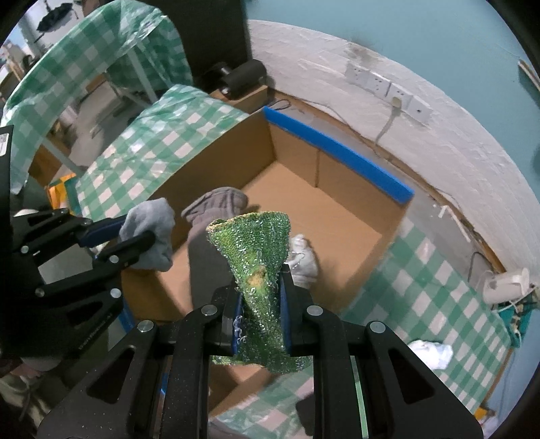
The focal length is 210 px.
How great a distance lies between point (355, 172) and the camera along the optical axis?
21.4 cm

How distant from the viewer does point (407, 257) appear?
25.4cm

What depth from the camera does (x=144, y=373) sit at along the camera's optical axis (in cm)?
4.3

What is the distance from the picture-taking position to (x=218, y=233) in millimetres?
92

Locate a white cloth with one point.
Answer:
[429, 351]

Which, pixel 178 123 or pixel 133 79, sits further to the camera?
pixel 133 79

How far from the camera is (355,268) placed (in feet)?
0.817

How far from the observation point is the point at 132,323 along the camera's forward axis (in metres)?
0.165

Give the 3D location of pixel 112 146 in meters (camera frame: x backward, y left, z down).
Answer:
(-0.406, 0.376, -0.184)

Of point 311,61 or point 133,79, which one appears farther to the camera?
point 311,61

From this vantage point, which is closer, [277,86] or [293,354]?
[293,354]

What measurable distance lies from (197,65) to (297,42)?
416mm

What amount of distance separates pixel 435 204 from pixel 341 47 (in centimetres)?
71.2

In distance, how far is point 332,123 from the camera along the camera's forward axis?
0.824 meters

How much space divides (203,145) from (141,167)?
147 millimetres

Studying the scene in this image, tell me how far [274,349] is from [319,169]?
0.778ft

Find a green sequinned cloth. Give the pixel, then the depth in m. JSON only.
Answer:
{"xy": [256, 243], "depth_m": 0.091}

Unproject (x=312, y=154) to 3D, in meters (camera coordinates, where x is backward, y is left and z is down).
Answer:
(-0.255, -0.067, -0.083)

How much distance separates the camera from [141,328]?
0.061 metres

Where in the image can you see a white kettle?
(506, 283)
